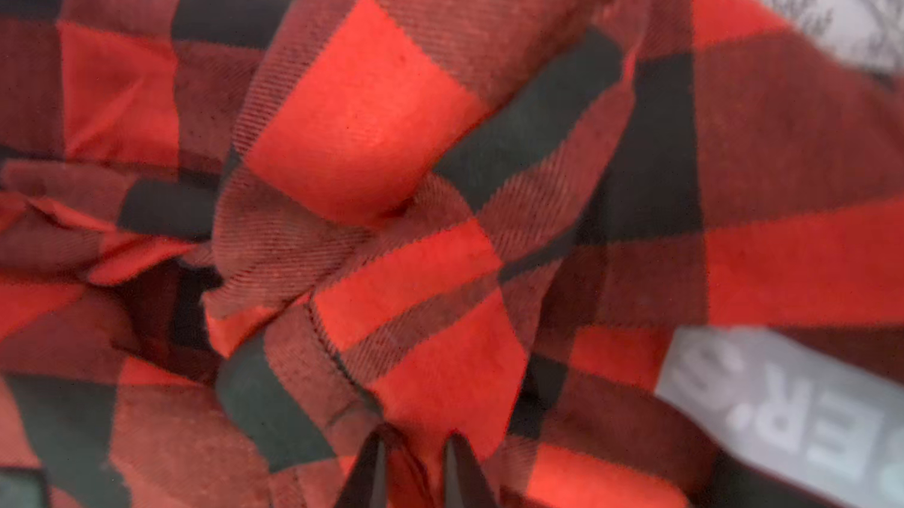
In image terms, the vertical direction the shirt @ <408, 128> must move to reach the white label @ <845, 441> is down.
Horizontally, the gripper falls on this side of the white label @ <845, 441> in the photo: left
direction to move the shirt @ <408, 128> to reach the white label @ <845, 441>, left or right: right
